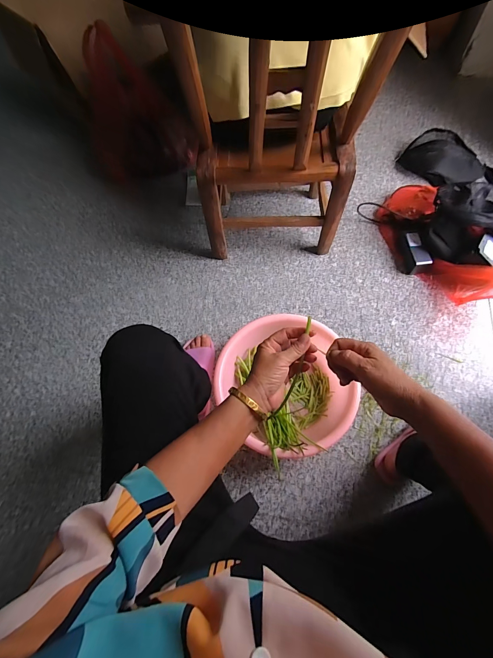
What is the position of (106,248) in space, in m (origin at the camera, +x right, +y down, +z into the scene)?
(-0.471, -0.270, 0.985)

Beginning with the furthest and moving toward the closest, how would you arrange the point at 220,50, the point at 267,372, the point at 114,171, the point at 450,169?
the point at 114,171 → the point at 450,169 → the point at 220,50 → the point at 267,372

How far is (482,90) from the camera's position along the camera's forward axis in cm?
124.2

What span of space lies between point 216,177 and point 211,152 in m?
0.076

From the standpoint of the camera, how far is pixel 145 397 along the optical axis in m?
0.363

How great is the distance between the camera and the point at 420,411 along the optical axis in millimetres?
314

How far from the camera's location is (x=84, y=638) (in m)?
0.182

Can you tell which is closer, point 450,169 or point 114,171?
point 450,169

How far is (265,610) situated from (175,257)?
90.2cm

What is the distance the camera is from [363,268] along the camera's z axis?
0.887m

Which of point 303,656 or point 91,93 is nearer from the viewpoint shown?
point 303,656

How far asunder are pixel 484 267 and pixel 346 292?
1.107 feet

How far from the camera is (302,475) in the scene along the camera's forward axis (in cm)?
67.1

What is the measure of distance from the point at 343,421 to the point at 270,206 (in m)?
0.744

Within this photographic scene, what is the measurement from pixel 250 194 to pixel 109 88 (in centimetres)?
56.7

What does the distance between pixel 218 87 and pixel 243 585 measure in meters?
0.740

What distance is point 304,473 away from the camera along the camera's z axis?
2.202 feet

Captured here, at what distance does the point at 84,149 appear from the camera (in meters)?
1.191

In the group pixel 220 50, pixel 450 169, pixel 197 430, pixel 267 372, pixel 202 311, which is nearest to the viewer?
pixel 197 430

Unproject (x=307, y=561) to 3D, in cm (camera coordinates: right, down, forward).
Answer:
(7.4, 28.3, 35.6)

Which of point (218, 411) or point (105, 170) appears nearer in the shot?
point (218, 411)

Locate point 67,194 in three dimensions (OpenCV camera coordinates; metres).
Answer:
(-0.680, -0.509, 1.114)

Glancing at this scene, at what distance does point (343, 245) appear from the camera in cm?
92.3
